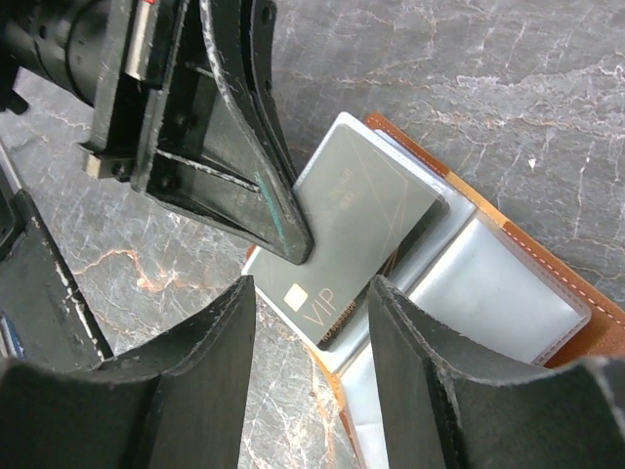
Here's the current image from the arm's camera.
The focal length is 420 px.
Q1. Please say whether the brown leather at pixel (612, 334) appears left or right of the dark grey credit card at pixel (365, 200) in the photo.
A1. right

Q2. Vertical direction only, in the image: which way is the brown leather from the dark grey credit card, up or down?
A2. down

